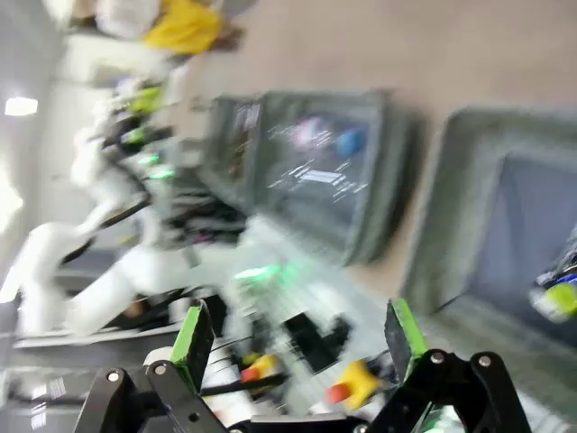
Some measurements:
- Of the black can at (558, 290) and the spot at pixel (497, 368), which has the smaller depth?
= spot at pixel (497, 368)
- Of the spot at pixel (88, 345) and the spot at pixel (425, 88), which has the smaller depth?
= spot at pixel (425, 88)
- Of the spot at pixel (64, 324) and the spot at pixel (102, 45), which has the smaller depth?
= spot at pixel (64, 324)
- Of the spot at pixel (366, 244) and the spot at pixel (190, 115), which has the smaller depth?
= spot at pixel (366, 244)
- Tell me how far it is between the spot at pixel (102, 45) and the black can at (558, 290). Measure in cm.
= 599.4
